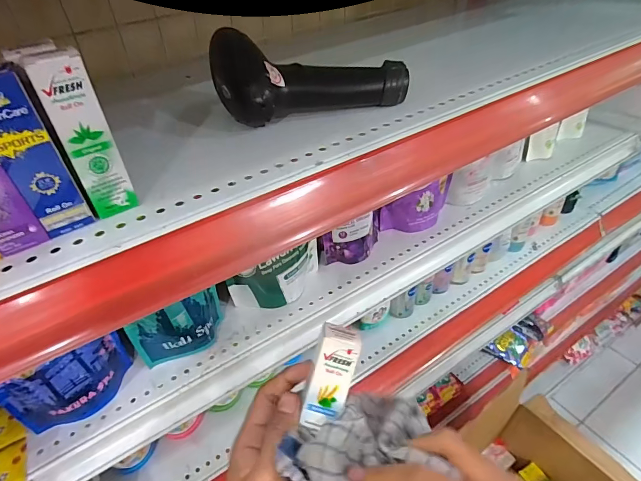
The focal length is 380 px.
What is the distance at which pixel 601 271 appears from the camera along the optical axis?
43.84 inches

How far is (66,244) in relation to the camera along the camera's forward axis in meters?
0.21

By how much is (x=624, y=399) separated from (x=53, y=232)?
194.9 cm

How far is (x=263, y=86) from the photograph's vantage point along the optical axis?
11.19 inches

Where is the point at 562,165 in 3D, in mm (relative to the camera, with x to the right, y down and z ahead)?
(348, -108, 573)

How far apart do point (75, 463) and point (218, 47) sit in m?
0.37

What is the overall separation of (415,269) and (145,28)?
455 millimetres

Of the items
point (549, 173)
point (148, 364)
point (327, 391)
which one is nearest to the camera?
point (327, 391)

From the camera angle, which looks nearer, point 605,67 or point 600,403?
point 605,67

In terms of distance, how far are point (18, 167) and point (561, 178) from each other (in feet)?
2.00

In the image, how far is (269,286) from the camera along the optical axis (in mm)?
380

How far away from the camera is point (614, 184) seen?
2.568ft

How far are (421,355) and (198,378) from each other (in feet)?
1.09

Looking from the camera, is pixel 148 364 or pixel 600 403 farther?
pixel 600 403

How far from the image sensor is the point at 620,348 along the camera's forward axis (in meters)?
1.62

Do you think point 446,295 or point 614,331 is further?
point 614,331

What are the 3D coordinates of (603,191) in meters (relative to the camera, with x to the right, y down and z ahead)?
(0.543, -0.095, 0.768)

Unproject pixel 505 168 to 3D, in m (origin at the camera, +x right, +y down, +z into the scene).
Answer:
(0.256, -0.101, 0.546)

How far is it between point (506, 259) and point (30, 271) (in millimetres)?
650

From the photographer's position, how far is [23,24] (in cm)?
39.3

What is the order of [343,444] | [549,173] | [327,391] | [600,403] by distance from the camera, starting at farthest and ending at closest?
[600,403] > [549,173] > [327,391] > [343,444]

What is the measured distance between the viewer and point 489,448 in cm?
92.8

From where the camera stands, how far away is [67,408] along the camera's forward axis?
0.29m
